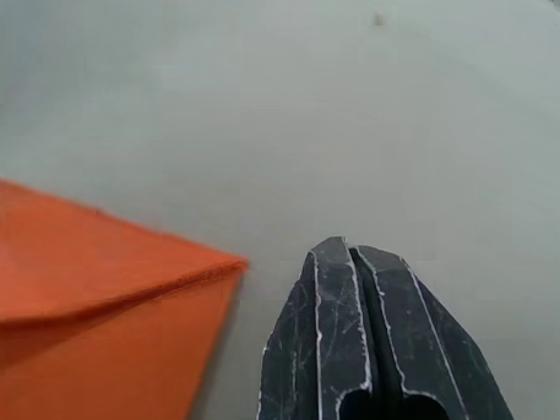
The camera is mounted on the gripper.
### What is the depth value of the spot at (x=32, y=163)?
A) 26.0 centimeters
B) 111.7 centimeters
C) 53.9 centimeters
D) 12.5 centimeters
D)

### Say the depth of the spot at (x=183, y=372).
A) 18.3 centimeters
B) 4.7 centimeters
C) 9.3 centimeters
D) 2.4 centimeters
C)

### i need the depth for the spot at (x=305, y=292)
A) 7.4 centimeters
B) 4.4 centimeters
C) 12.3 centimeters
A)

